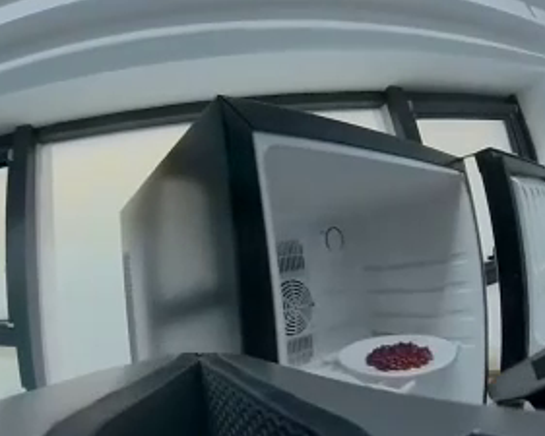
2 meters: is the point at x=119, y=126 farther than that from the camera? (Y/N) N
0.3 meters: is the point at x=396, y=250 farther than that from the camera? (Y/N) Y
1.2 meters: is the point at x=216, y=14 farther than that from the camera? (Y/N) N
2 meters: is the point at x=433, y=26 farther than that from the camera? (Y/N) N
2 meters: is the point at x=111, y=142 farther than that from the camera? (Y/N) N
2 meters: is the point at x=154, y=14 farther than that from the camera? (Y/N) N
